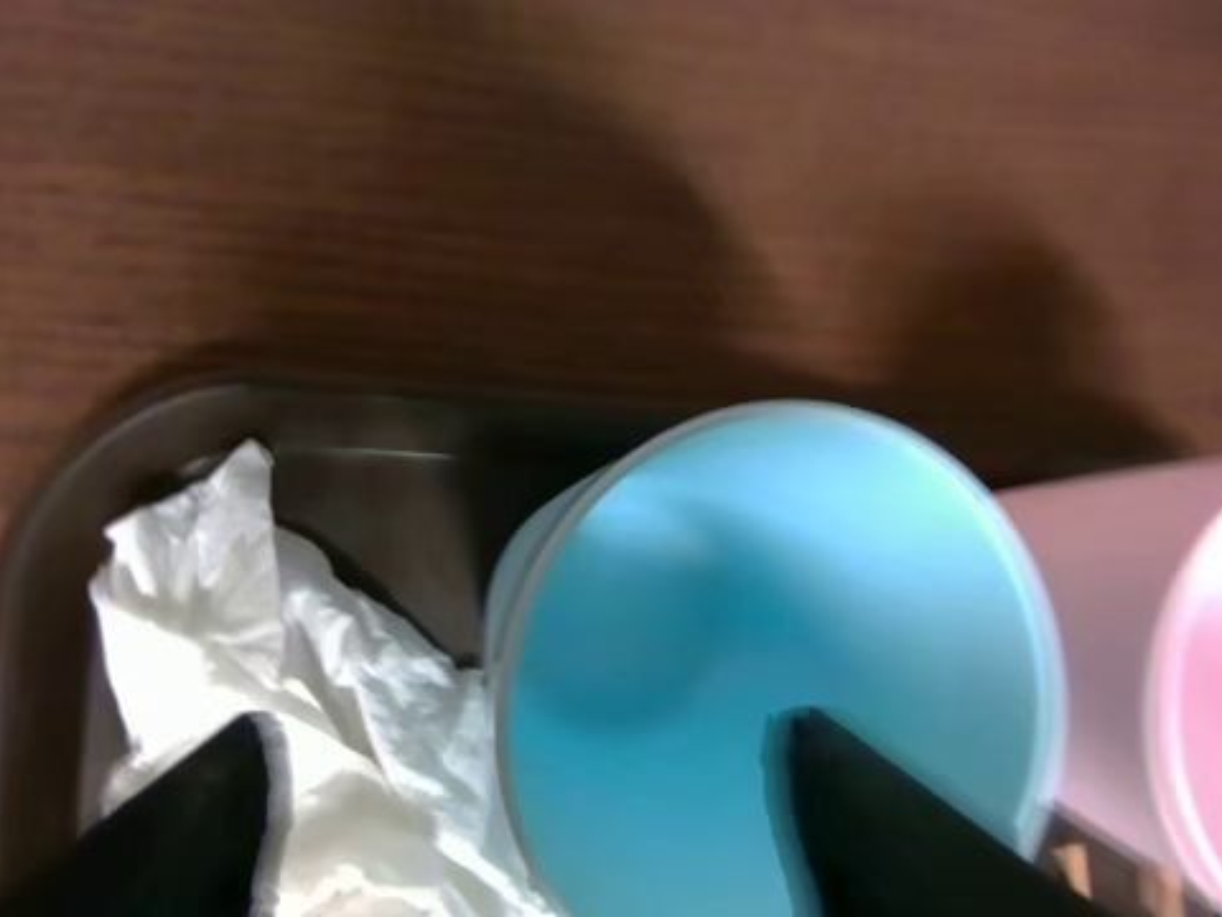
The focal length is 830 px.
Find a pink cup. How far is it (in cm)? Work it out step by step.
Location: (1182, 548)
Endpoints: (1169, 467), (1169, 862)
Size in pixels = 862 - 467 = 395 px
Physical size: about 6.1 cm
Depth = focal length * physical size / size in pixels = 830 * 6.1 / 395 = 12.8 cm
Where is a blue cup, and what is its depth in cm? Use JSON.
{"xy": [640, 610], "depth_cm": 18.2}
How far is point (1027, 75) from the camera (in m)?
0.213
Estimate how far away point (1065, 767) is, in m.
0.133
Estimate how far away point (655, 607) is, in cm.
18.2
